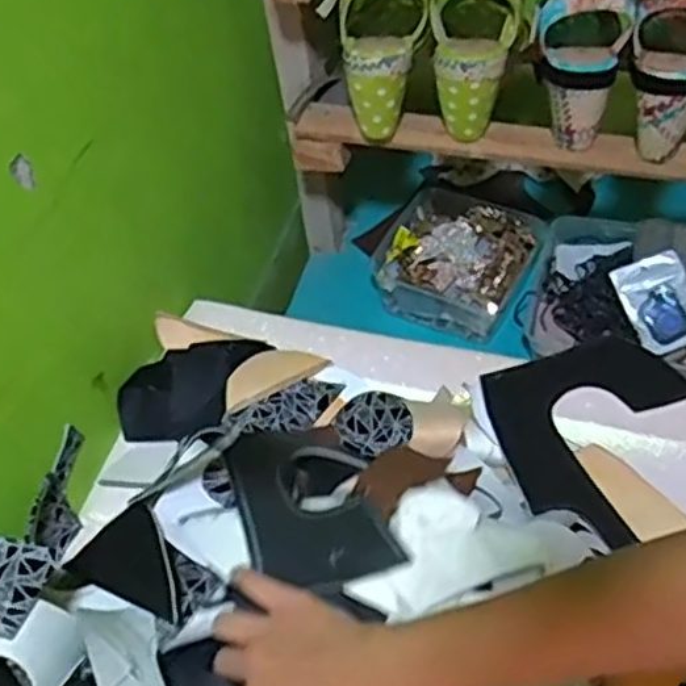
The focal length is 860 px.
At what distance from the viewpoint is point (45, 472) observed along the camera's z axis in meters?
0.652

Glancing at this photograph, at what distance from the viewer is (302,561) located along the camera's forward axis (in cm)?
54.3

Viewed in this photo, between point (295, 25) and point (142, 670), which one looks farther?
point (295, 25)

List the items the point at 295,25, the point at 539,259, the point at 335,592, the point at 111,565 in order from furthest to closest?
the point at 539,259 > the point at 295,25 > the point at 111,565 > the point at 335,592

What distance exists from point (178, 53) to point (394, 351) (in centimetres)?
33.0

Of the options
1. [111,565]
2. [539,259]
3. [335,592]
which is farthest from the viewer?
[539,259]

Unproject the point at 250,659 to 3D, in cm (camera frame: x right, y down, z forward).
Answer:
(-5.5, 18.8, 50.5)

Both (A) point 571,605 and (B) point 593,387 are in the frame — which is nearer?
(A) point 571,605

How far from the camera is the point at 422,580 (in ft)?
1.734

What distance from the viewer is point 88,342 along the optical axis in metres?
0.699

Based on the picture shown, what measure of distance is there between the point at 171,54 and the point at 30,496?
402 mm

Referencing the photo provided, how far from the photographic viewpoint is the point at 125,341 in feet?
2.483

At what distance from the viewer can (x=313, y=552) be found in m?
0.546

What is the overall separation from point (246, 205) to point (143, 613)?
49.2 centimetres

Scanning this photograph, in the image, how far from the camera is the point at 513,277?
956 millimetres

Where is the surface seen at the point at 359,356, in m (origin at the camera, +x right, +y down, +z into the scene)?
(0.015, 0.013, 0.794)

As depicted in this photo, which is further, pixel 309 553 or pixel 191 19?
pixel 191 19

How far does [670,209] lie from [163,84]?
0.634 m

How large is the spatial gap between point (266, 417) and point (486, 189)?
1.740ft

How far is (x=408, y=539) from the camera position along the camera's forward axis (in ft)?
1.818

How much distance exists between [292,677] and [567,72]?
0.519 metres

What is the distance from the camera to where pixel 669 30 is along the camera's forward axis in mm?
820

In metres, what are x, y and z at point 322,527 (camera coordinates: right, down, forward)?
(-0.013, 0.120, 0.555)
